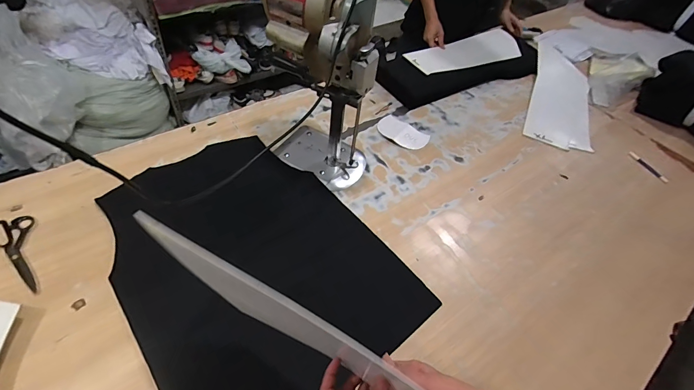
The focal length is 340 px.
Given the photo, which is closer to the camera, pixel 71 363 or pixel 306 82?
pixel 71 363

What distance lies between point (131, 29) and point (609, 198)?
2.115 m

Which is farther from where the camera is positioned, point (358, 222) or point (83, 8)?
point (83, 8)

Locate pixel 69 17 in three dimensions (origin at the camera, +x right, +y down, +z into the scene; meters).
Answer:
(-1.193, -0.761, 1.477)

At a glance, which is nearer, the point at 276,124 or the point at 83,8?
the point at 276,124

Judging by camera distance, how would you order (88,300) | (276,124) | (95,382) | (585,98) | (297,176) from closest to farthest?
(95,382), (88,300), (297,176), (276,124), (585,98)

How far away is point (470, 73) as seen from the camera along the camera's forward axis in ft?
4.232

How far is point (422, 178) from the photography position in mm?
986

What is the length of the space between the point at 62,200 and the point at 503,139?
1240 millimetres

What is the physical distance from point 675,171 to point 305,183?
1241 millimetres

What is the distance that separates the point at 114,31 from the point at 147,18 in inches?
7.31

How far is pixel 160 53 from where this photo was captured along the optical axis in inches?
65.30

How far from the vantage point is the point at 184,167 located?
93.9 centimetres

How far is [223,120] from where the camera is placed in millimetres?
1053

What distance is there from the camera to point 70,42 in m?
1.526

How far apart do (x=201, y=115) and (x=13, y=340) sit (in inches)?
63.91

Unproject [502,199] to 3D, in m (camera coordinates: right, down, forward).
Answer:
(0.439, 0.014, 0.971)

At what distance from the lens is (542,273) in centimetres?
84.1

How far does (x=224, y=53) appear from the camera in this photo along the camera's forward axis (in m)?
1.881

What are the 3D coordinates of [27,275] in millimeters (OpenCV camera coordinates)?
(-645, 163, 694)

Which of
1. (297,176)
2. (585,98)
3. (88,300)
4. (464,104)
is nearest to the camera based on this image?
(88,300)

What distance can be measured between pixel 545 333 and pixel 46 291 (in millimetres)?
1032

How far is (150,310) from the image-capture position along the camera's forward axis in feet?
2.218
